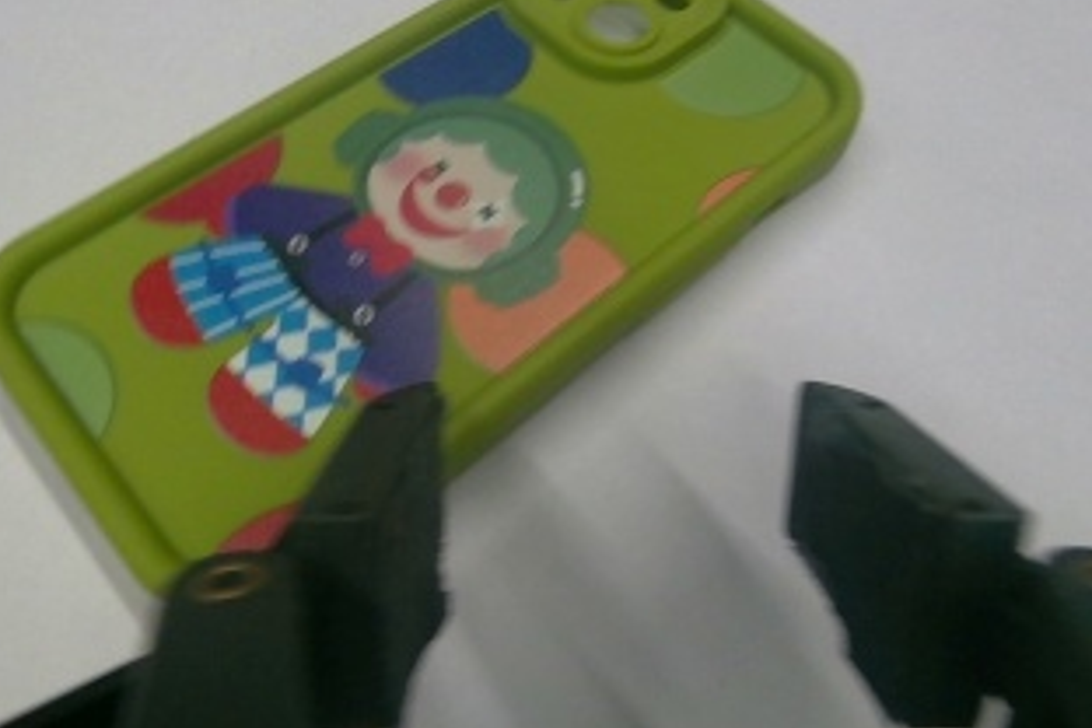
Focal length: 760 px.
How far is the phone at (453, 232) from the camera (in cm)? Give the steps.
Real size ≈ 15.2 cm
Endpoints: (58, 457), (807, 32)
Apparent size = √((807 - 58)² + (457 - 32)²) = 861 px
Depth = focal length × real size / apparent size = 760 × 15.2 / 861 = 13.4 cm
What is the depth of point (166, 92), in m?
0.15
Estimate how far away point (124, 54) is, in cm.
15.7
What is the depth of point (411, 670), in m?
0.07
